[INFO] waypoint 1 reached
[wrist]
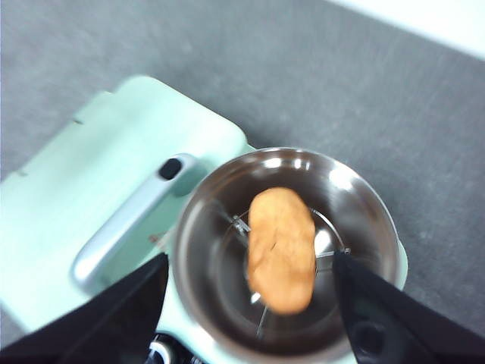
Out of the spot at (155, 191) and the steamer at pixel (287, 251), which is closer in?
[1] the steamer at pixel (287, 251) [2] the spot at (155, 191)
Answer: 1
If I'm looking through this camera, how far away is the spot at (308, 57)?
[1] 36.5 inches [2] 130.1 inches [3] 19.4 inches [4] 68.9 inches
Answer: 3
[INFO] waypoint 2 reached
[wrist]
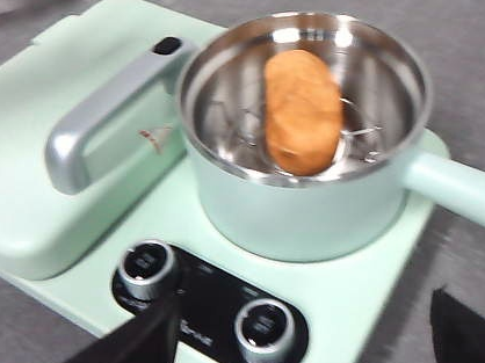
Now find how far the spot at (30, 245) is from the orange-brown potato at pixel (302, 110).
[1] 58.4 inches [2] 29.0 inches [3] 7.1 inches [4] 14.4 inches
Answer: 3
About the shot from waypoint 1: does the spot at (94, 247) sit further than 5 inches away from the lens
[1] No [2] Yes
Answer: 2
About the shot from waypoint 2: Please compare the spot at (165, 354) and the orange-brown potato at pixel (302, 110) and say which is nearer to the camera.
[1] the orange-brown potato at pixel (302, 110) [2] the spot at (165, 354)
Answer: 2
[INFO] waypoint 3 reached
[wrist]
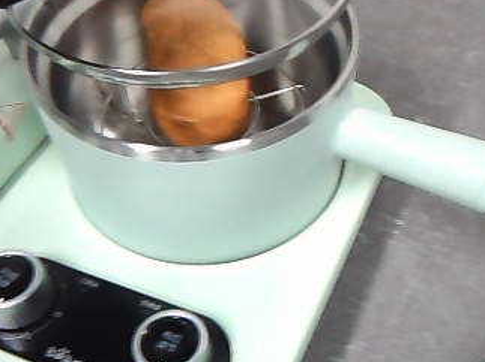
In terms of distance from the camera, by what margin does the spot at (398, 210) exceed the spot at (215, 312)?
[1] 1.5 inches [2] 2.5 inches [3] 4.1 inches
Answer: 3
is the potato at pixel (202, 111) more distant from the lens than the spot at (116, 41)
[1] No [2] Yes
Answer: 1
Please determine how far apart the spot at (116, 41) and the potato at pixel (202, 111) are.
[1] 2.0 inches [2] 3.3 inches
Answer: 2
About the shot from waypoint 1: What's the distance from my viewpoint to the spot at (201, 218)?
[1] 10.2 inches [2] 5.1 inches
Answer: 1
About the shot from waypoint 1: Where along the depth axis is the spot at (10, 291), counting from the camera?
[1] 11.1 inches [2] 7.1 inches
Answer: 1
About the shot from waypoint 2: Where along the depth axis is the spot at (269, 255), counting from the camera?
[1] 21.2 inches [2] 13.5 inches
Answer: 2
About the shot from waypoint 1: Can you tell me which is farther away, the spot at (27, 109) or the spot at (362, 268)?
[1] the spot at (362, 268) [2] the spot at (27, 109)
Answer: 2
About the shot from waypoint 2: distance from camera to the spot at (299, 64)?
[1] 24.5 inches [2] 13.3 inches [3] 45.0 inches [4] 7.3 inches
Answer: 2
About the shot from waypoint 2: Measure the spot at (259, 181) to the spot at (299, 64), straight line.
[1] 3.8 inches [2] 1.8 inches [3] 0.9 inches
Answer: 1
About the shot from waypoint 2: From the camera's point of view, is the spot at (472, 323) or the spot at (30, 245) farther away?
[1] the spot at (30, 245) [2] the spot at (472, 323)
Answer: 1
